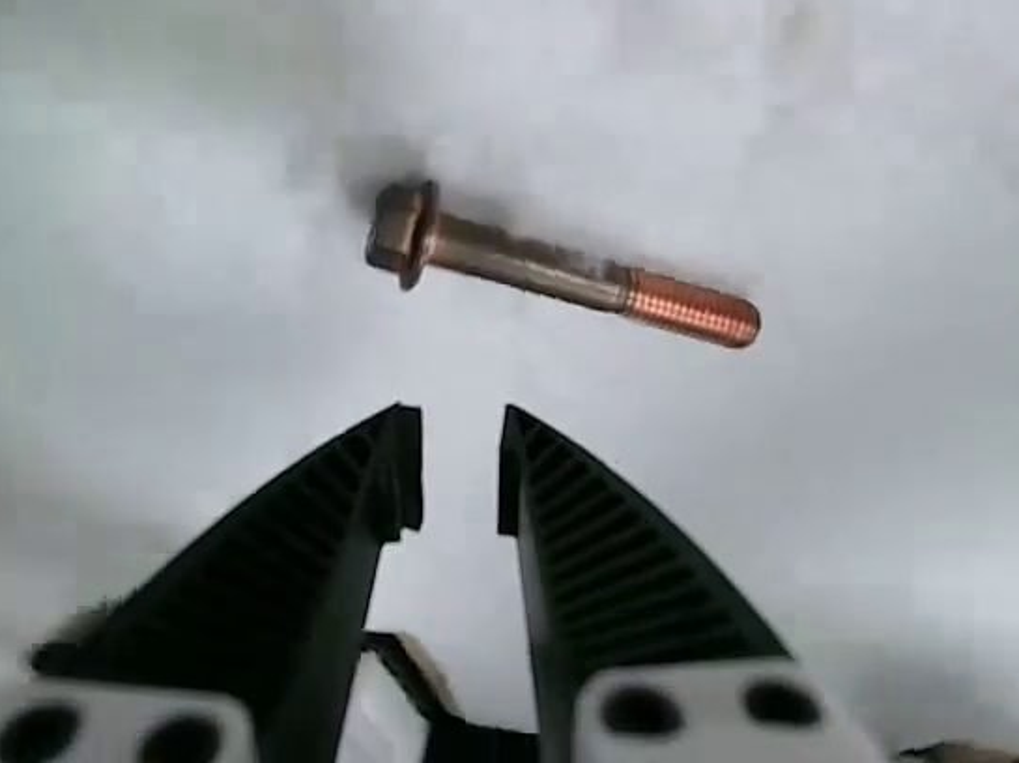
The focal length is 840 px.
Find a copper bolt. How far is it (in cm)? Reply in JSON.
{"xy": [559, 266], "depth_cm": 16.5}
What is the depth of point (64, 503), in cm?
22.3
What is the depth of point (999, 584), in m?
0.214
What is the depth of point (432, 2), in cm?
14.3
